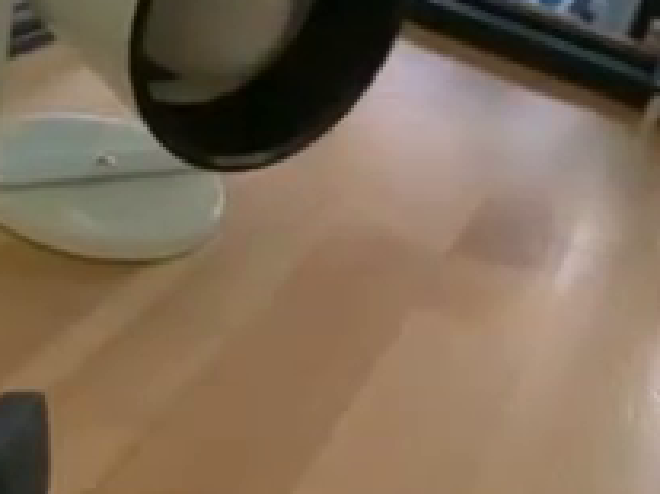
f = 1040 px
Distance from camera: which is greater, the spot at pixel 432,253 or the spot at pixel 550,447?
spot at pixel 432,253
Estimate, in the real 3D scene, the distance from the spot at pixel 62,384 to the spot at pixel 467,234. Give it in cm. Round it. Digits only.
23
How far away does the spot at pixel 467,234 sit from the point where this was shot, in cm? Round it. Digits only.
49
For this image, determine the depth of the spot at pixel 358,186. Give it in cm. Round it. Digits only.
50
how far is it the spot at pixel 358,186 to the spot at pixel 550,447
Give it in cm. Round it. Digits only.
18
